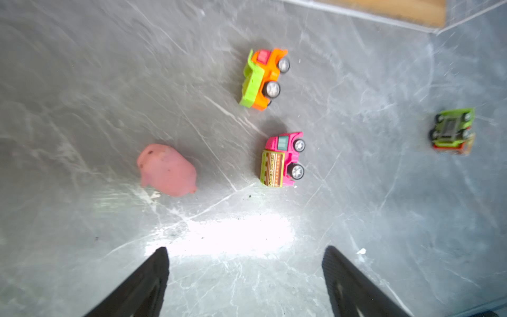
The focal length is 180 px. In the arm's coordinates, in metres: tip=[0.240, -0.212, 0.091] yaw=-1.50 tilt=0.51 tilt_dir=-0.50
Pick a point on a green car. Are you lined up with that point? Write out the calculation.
Green car: at (451, 134)
Spot straight below the gripper: (221, 208)
Offset right in the image ≈ 0.290 m
Offset up in the image ≈ 0.070 m
Image right, in the arm's axes = (cos(yaw), sin(yaw)) = (cos(-1.50), sin(-1.50)) = (0.071, -0.997)
Image up, in the arm's axes = (-sin(yaw), cos(yaw)) = (0.997, 0.071)
Move = offset right · image right + offset up · image up = 0.290 · (0.071, -0.997) + 0.070 · (0.997, 0.071) = (0.090, -0.284) m
Goal = tip + move = (0.240, -0.212) + (0.090, -0.284) = (0.330, -0.496) m
Length of the move = √(0.090² + (-0.284)²) = 0.298 m
Lined up (within 0.02 m)? 0.298 ≥ 0.02, so no
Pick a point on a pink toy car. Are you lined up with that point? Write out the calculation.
Pink toy car: at (280, 168)
Spot straight below the gripper: (221, 208)
Offset right in the image ≈ 0.049 m
Offset up in the image ≈ 0.038 m
Image right, in the arm's axes = (cos(yaw), sin(yaw)) = (cos(-1.50), sin(-1.50)) = (0.071, -0.997)
Image up, in the arm's axes = (-sin(yaw), cos(yaw)) = (0.997, 0.071)
Move = offset right · image right + offset up · image up = 0.049 · (0.071, -0.997) + 0.038 · (0.997, 0.071) = (0.041, -0.046) m
Goal = tip + move = (0.240, -0.212) + (0.041, -0.046) = (0.281, -0.258) m
Length of the move = √(0.041² + (-0.046)²) = 0.062 m
Lined up (within 0.02 m)? 0.062 ≥ 0.02, so no
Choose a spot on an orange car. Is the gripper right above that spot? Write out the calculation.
Orange car: at (266, 63)
Spot straight below the gripper: (221, 208)
Offset right in the image ≈ 0.034 m
Offset up in the image ≈ 0.120 m
Image right, in the arm's axes = (cos(yaw), sin(yaw)) = (cos(-1.50), sin(-1.50)) = (0.071, -0.997)
Image up, in the arm's axes = (-sin(yaw), cos(yaw)) = (0.997, 0.071)
Move = offset right · image right + offset up · image up = 0.034 · (0.071, -0.997) + 0.120 · (0.997, 0.071) = (0.122, -0.025) m
Goal = tip + move = (0.240, -0.212) + (0.122, -0.025) = (0.362, -0.237) m
Length of the move = √(0.122² + (-0.025)²) = 0.125 m
Lined up (within 0.02 m)? 0.125 ≥ 0.02, so no
